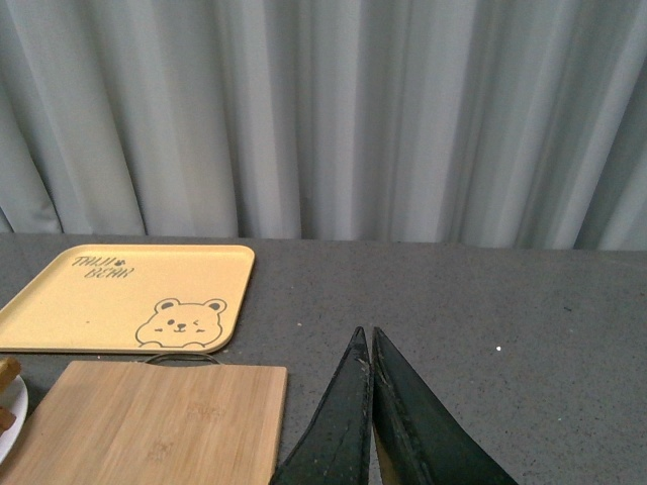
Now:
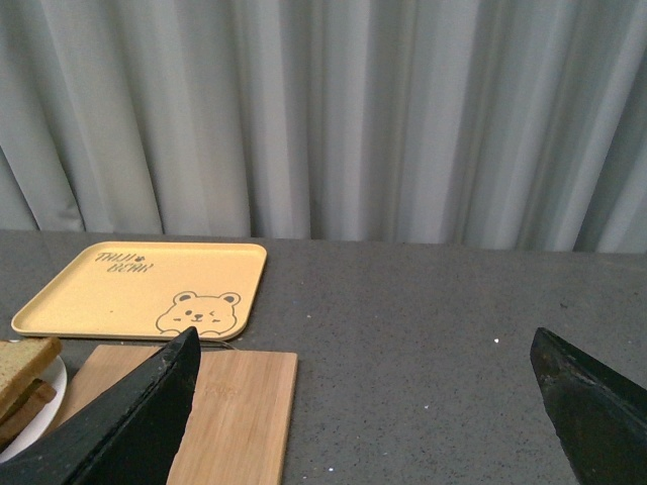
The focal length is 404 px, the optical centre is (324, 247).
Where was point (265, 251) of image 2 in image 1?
[253, 252]
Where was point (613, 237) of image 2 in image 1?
[616, 234]
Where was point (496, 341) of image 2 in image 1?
[498, 349]
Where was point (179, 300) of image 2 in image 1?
[161, 308]
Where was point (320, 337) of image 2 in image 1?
[312, 348]
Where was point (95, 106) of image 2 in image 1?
[66, 100]
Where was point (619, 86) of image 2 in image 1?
[626, 75]
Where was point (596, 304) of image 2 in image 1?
[601, 307]
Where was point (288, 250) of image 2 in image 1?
[278, 251]
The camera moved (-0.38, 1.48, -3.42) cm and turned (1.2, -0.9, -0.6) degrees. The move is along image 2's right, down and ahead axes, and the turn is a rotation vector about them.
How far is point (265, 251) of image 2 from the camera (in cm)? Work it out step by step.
Match in image 1: (253, 252)
Lens distortion: small
With the camera's turn undone = (253, 252) rotated by (-1.2, 0.9, 0.6) degrees = (259, 260)
Shift in y = 260 − 251 = 9 px, too small to triangulate
Estimated depth ≈ 66.7 cm
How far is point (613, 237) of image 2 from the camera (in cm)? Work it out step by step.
Match in image 1: (616, 234)
Lens distortion: small
With the camera's turn undone = (616, 234) rotated by (-1.2, 0.9, 0.6) degrees = (626, 245)
Shift in x = 626 − 613 = 13 px
Pixels from centre = 626 − 324 = 302 px
Depth = (focal length × move right − pixels from centre × move ahead) / shift = (404 × (-0.38) − 302 × (-3.42)) / 13 = (-153.52 − (-1032.84)) / 13 = 879.32 / 13 = 67.6 cm
